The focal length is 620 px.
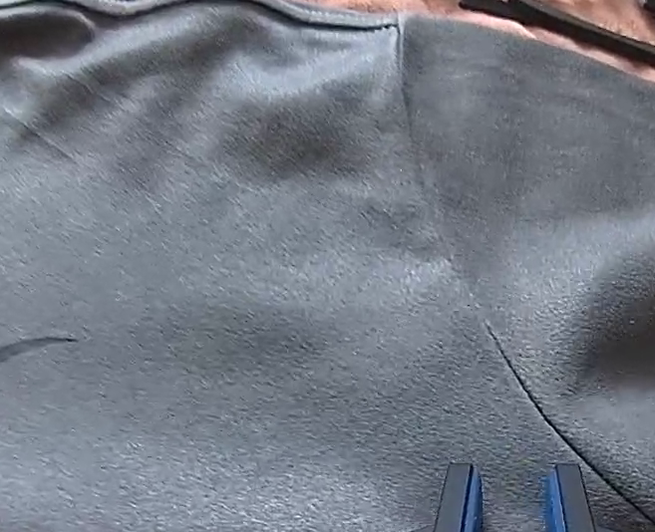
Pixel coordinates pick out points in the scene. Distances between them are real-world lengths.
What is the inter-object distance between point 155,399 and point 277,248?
0.05 meters

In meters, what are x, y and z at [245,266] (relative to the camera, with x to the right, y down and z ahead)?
(-0.020, 0.000, 0.147)

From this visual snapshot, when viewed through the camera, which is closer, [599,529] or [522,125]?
[599,529]

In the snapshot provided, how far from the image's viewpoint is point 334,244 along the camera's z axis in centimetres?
15.1

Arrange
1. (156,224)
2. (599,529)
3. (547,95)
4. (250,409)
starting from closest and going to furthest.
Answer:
(599,529) → (250,409) → (156,224) → (547,95)

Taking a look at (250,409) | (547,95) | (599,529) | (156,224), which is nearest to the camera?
(599,529)

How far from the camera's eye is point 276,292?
5.62 inches

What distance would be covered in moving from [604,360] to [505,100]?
92 mm

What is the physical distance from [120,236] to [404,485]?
3.63 inches

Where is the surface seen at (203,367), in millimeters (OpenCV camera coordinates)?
(-28, 21, 132)

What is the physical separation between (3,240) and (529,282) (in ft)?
0.45

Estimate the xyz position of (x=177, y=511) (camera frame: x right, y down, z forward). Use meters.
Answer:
(-0.031, 0.046, 0.111)

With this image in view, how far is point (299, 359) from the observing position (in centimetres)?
13.3

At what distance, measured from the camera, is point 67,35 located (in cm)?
18.6

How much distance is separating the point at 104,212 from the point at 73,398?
1.97 inches

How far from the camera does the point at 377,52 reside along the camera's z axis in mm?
186

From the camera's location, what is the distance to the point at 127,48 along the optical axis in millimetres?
184

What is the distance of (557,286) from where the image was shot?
0.453ft

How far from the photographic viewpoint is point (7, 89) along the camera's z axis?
17.4 cm

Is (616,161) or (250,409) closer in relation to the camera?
(250,409)

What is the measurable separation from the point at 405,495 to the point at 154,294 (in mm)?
74

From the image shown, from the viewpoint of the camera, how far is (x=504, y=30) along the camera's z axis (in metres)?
0.22
